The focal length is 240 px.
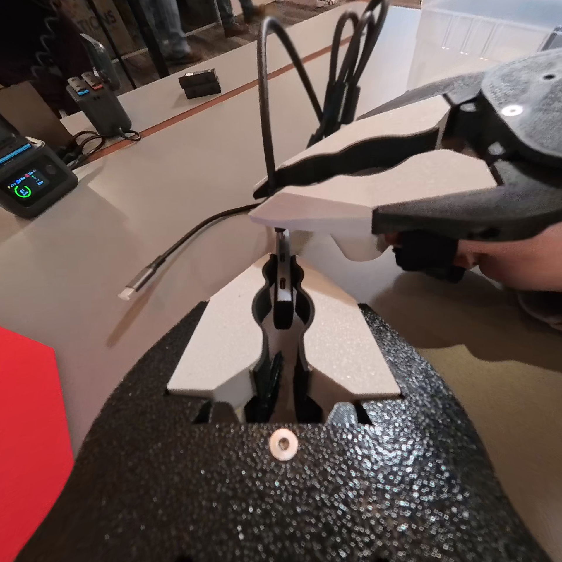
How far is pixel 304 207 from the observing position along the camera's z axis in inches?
4.28

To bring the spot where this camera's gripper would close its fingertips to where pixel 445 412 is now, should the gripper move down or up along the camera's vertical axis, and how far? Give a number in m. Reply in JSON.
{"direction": "down", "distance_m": 0.048}

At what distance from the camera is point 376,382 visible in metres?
0.066

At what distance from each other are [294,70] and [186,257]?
39.9cm

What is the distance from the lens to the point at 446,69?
0.265 metres

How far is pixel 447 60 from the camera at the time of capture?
0.260m

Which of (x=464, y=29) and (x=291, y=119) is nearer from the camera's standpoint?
(x=464, y=29)

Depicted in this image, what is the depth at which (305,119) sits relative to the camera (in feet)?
1.040

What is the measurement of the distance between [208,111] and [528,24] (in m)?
0.358

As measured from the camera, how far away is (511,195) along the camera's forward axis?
3.08 inches

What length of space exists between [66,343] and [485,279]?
1.062ft

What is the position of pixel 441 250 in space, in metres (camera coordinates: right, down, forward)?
(0.070, -0.013, 0.102)

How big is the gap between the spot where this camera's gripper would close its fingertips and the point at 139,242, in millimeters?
163

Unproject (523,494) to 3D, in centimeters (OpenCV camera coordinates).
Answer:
(12.0, 10.5, 11.6)

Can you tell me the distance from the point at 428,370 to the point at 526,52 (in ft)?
1.049

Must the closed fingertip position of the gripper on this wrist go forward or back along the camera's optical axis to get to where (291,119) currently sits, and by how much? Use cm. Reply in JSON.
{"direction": "forward", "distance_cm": 16.7}

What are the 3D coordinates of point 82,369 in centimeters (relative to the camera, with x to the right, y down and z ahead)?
(-14.5, 6.5, 17.2)

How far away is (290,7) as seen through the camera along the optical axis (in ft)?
9.822

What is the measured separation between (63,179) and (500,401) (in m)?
0.446

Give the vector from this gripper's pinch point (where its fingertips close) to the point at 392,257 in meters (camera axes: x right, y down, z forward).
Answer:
(0.092, -0.004, 0.041)

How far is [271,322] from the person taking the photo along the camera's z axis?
177 mm

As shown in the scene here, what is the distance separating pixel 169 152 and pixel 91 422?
0.304 metres

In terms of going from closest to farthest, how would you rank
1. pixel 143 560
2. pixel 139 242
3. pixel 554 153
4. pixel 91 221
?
1. pixel 143 560
2. pixel 554 153
3. pixel 139 242
4. pixel 91 221

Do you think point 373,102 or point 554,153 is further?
point 373,102

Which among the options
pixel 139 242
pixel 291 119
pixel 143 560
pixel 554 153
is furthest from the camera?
pixel 291 119

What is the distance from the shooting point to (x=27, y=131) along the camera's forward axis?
1.090ft
